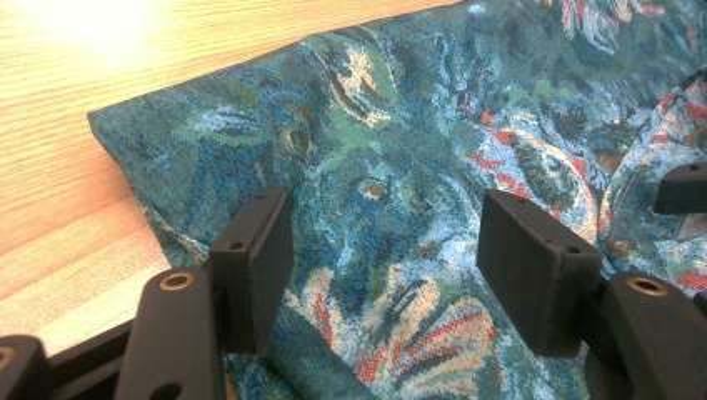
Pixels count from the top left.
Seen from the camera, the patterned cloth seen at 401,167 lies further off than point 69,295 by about 1.6 inches.
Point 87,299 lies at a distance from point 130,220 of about 0.9 inches.
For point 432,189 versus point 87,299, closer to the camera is point 87,299.
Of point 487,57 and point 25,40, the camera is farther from point 487,57.
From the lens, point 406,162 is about 5.3 inches away.
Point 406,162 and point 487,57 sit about 3.1 inches from each other.
